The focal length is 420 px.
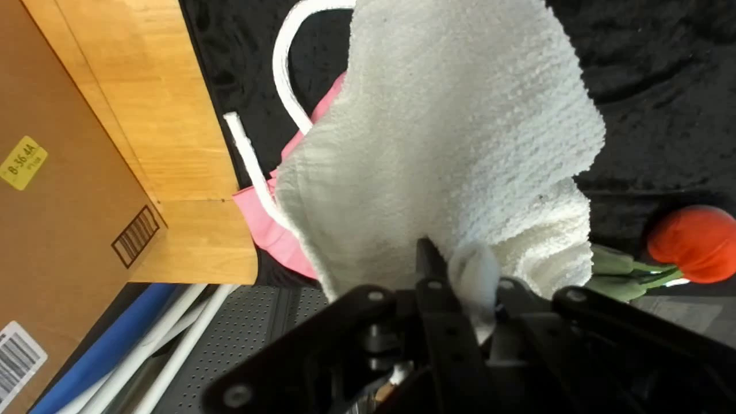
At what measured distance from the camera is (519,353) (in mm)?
103

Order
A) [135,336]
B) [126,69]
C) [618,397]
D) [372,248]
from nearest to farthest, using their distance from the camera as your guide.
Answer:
[618,397]
[372,248]
[126,69]
[135,336]

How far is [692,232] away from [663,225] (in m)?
0.03

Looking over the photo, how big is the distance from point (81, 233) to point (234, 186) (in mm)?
159

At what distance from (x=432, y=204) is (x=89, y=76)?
44.5cm

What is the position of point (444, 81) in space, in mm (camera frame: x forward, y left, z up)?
(161, -28, 49)

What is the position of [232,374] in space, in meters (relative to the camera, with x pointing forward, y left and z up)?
(0.090, 0.029, -0.035)

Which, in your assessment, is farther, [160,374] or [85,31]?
[160,374]

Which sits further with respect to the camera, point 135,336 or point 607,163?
point 135,336

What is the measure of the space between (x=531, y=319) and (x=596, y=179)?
39.4cm

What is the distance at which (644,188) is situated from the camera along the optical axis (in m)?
0.44

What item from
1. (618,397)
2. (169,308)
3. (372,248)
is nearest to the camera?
(618,397)

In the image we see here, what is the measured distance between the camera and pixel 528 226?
158 mm

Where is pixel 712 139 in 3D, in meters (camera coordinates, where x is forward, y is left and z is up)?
(0.399, -0.324, 0.067)

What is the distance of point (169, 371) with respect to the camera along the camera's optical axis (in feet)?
3.38

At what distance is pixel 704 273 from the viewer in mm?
426

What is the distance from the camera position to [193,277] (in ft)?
2.02

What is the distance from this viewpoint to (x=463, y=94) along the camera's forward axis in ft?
0.51

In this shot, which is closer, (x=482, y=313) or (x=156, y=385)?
(x=482, y=313)

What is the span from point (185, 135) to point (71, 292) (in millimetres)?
194

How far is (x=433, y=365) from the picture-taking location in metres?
0.09

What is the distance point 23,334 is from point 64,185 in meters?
0.14

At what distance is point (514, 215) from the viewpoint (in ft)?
0.51
